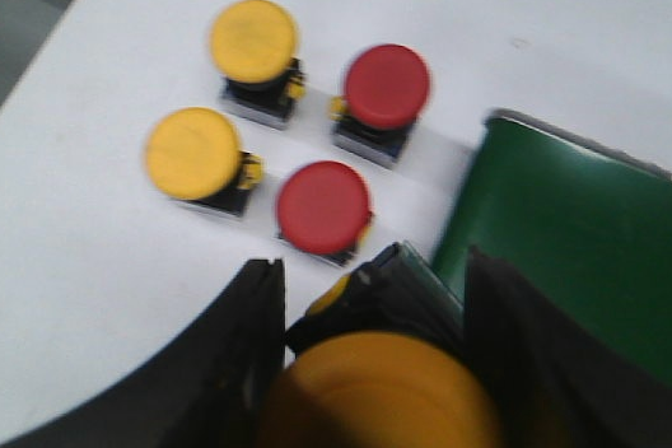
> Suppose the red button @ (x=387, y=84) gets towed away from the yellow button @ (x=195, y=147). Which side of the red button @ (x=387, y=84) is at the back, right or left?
left
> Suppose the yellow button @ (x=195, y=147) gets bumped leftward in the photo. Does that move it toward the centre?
no
